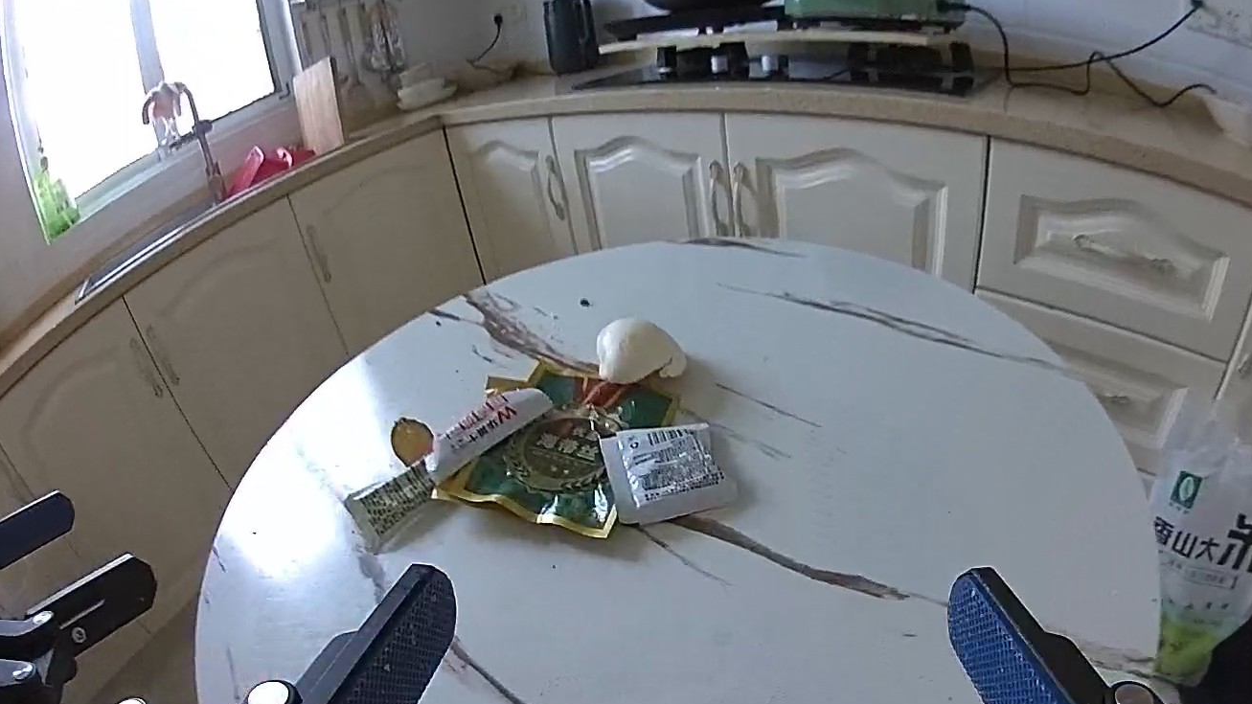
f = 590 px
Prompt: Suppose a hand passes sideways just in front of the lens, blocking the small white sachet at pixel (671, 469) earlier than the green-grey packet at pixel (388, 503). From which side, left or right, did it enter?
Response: Right

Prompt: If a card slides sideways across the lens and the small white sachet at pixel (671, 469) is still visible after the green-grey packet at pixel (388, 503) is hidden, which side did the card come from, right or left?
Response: Left

